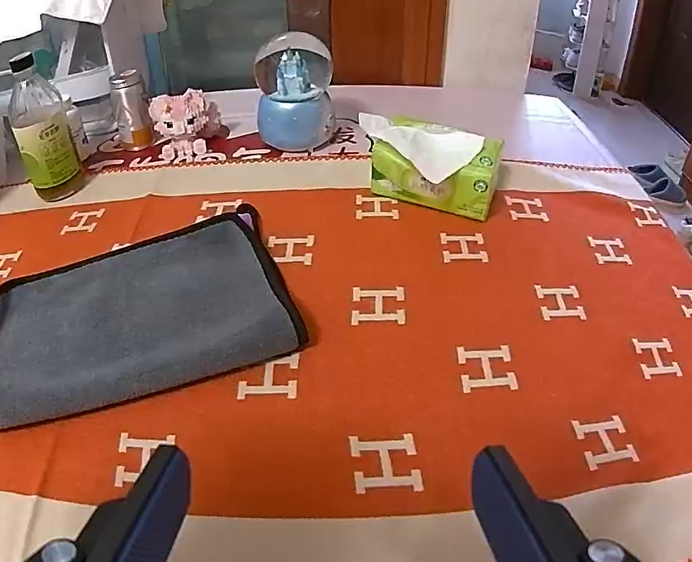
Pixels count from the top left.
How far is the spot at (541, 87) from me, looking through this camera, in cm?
277.2

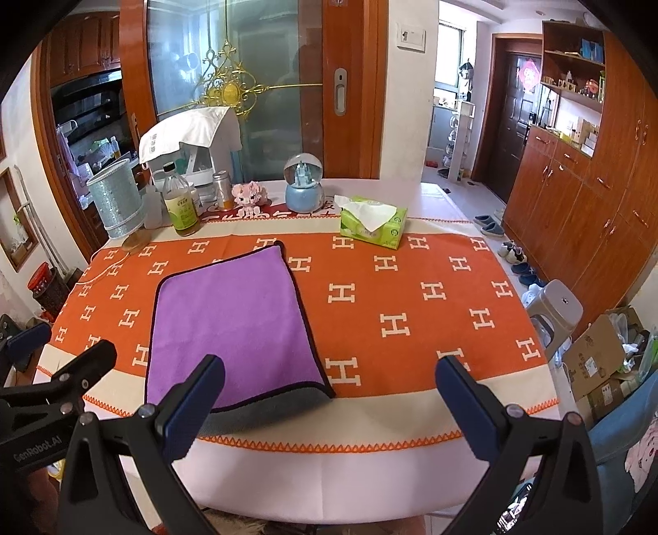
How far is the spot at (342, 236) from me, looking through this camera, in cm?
56.7

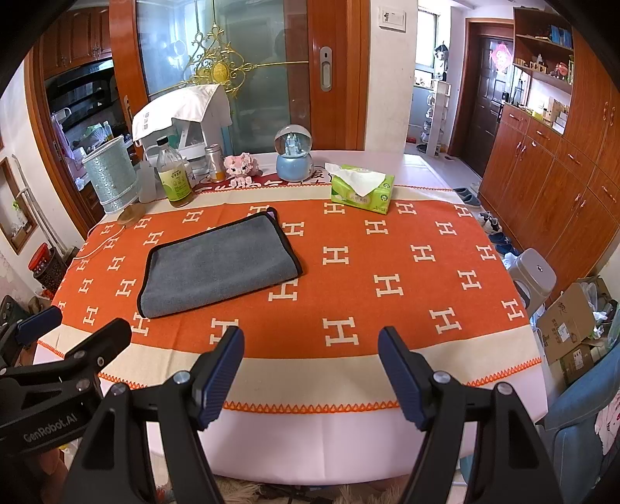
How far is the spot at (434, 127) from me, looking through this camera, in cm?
233.6

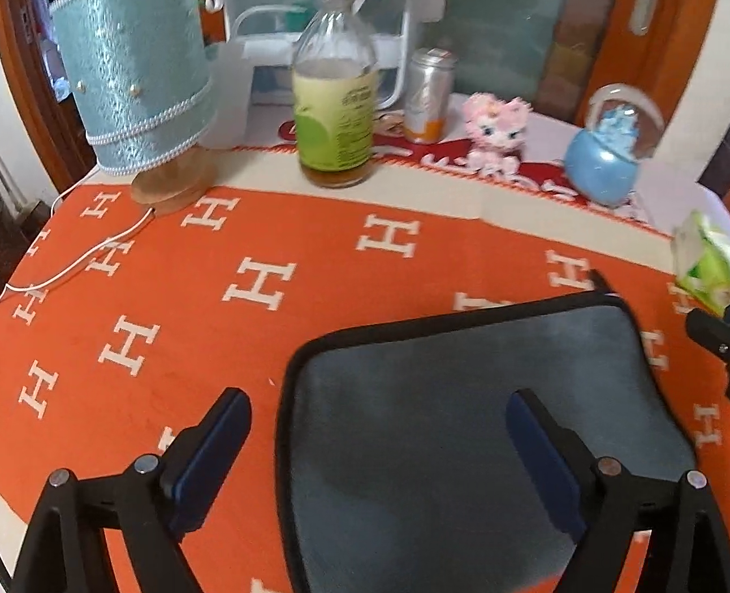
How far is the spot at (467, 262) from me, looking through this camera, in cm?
28.3

